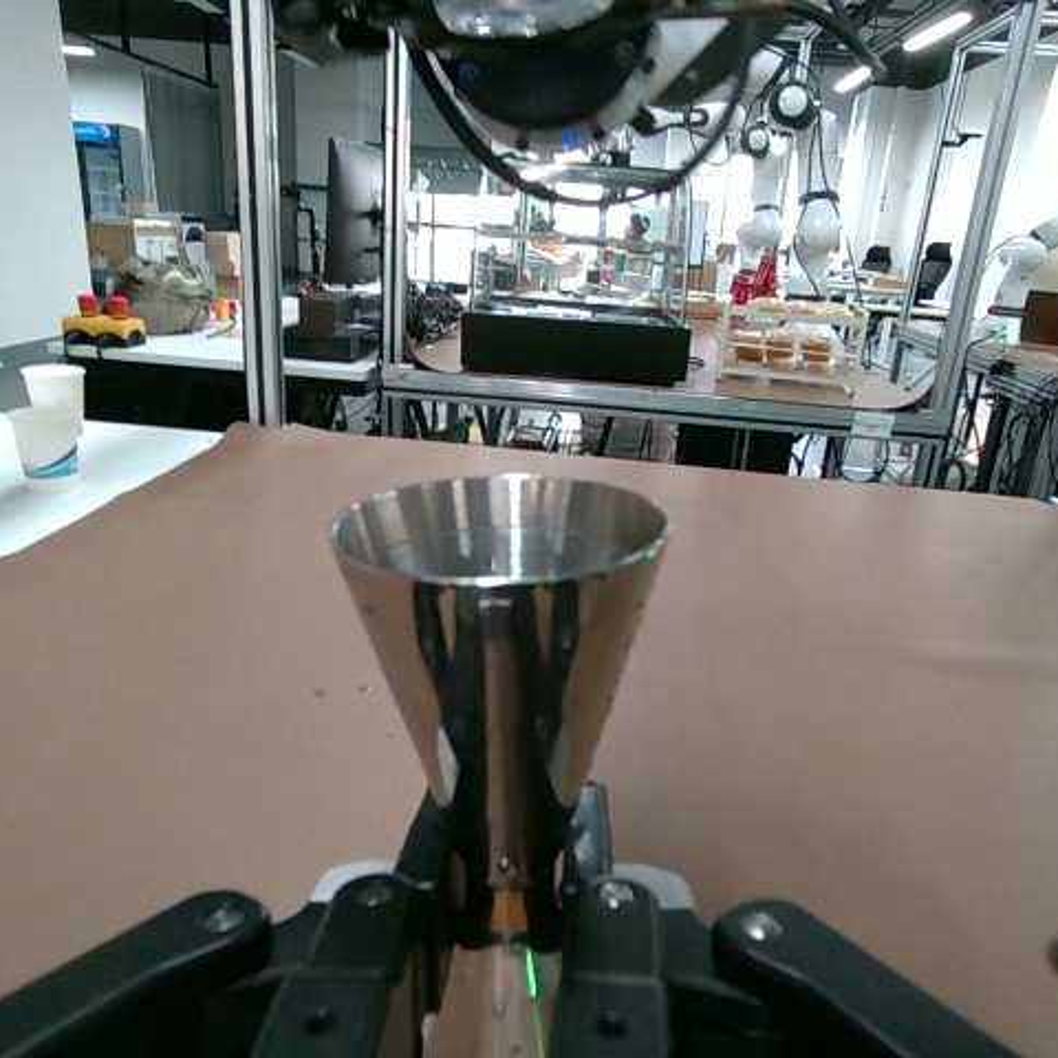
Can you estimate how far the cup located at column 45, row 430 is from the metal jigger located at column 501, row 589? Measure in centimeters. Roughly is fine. about 100 centimeters
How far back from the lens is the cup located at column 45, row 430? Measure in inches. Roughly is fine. about 36 inches
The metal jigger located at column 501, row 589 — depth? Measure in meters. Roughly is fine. about 0.10 meters
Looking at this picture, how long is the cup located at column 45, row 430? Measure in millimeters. about 89 millimeters
